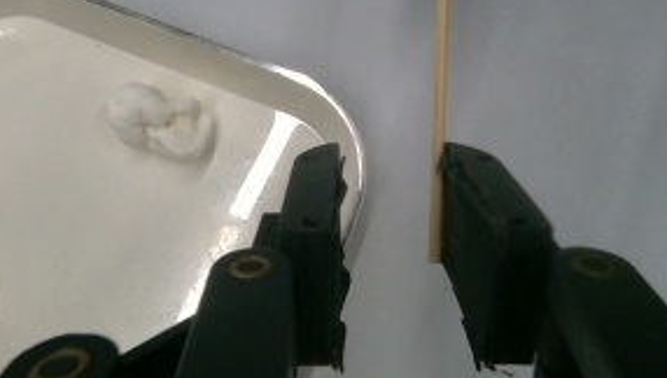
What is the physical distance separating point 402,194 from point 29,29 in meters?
0.133

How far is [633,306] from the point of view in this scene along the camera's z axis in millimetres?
63

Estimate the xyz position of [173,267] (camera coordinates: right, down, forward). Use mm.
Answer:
(-48, 23, 155)

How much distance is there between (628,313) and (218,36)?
14.4 centimetres

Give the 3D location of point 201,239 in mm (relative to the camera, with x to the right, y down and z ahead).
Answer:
(-40, 15, 156)

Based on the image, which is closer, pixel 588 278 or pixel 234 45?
pixel 588 278

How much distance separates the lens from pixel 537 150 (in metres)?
0.158

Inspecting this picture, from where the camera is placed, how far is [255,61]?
144 millimetres

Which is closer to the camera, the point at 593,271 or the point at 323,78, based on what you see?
the point at 593,271

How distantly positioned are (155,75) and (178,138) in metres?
0.029

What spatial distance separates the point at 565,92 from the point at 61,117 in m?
0.161

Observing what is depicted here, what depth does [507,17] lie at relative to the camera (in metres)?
0.163

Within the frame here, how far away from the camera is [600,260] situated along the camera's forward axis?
0.236 feet

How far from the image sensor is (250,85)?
0.153 metres

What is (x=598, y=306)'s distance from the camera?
63 millimetres

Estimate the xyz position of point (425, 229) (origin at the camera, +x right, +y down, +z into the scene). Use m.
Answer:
(0.028, 0.012, 0.156)

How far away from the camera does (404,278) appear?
0.508ft

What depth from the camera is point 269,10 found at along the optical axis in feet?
0.544

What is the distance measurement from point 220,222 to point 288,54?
2.29 inches

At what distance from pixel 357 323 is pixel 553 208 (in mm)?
69

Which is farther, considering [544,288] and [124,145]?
[124,145]
